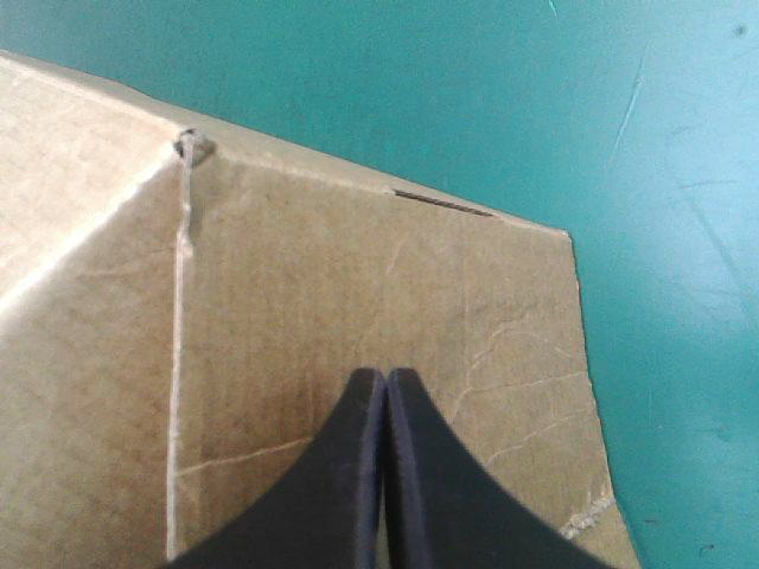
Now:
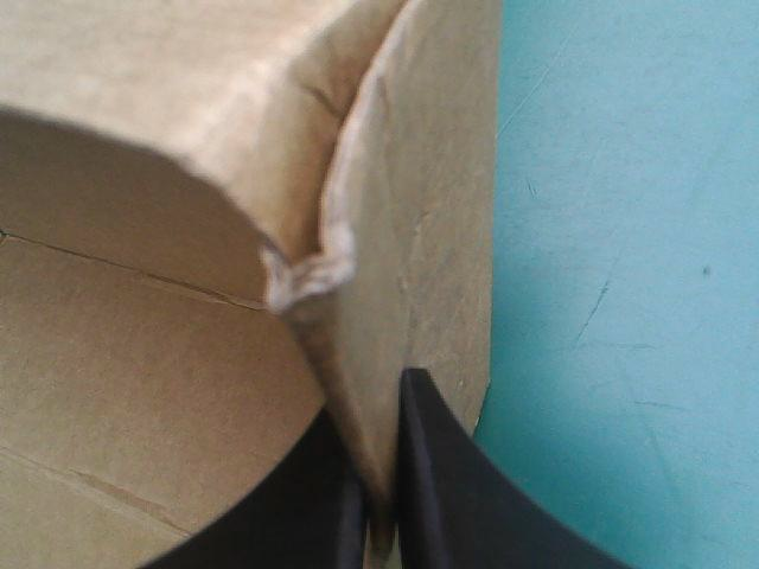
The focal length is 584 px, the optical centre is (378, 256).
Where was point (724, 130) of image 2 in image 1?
out of view
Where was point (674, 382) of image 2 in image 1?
[717, 162]
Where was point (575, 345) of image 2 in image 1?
[613, 153]
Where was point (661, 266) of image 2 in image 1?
[692, 46]
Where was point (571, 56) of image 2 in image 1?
out of view
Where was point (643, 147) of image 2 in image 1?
out of view
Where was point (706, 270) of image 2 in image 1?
[740, 36]
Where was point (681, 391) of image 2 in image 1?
[726, 170]
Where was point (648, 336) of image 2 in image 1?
[685, 123]
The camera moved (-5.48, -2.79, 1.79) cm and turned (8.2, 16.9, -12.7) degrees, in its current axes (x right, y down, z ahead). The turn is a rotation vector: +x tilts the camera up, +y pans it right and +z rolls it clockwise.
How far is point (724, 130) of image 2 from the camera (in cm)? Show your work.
Match in image 1: out of view, so can't triangulate
Estimated depth ≈ 24.0 cm
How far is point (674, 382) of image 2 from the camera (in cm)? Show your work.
Match in image 1: (717, 162)
Lens distortion: small
Corrected for the turn = (717, 162) rotated by (-8.2, -16.9, 12.7) degrees = (517, 302)
Disparity in x = 517 - 674 = -157 px
Pixels from centre = 517 - 378 = 139 px
Depth = (focal length × move right - pixels from centre × move ahead) / disparity = (584 × (-5.48) - 139 × 1.79) / (-157) = (-3200.32 - 248.81) / (-157) = -3449.13 / (-157) = 22.0 cm
